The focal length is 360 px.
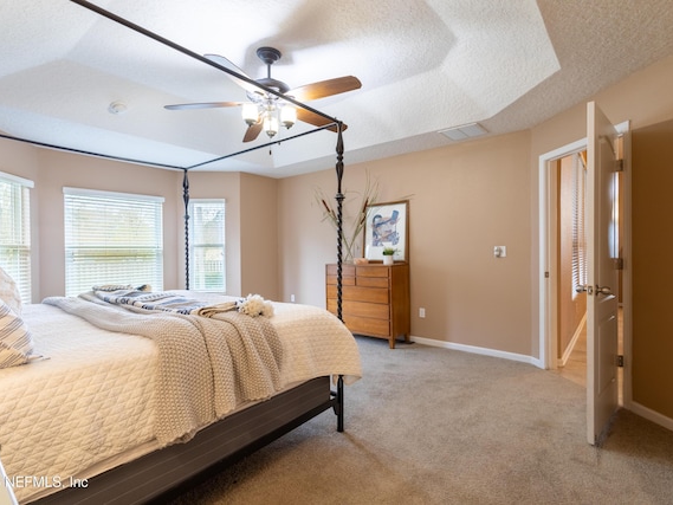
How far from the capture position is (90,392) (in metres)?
1.25

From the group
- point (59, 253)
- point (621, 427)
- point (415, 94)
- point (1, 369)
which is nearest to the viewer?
point (1, 369)

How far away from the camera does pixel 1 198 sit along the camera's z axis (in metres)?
3.44

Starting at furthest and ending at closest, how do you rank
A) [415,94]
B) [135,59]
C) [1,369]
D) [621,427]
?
[415,94], [135,59], [621,427], [1,369]

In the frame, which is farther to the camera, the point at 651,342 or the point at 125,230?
the point at 125,230

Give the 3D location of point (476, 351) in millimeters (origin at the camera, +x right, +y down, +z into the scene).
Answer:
(1543, 1099, 3933)

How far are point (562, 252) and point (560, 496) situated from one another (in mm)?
2621

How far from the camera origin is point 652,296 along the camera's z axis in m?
2.33

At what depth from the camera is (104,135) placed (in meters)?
3.55

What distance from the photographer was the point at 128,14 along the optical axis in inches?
90.4

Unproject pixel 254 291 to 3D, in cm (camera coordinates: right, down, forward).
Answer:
(-128, 61, 555)

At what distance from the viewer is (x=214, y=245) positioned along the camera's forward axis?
5.38m

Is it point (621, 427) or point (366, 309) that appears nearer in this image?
point (621, 427)

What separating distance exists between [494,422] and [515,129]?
9.03 feet

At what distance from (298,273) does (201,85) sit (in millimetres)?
3053

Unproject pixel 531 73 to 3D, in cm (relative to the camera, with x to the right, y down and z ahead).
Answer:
(143, -130, 260)

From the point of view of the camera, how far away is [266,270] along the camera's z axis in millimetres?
5725

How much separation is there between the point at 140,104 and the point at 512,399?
422 centimetres

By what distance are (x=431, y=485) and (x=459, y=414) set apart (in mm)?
830

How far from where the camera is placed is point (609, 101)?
2638 mm

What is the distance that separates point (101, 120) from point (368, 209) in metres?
3.08

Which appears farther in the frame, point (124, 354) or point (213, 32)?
point (213, 32)

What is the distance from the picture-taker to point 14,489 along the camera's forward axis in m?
1.08
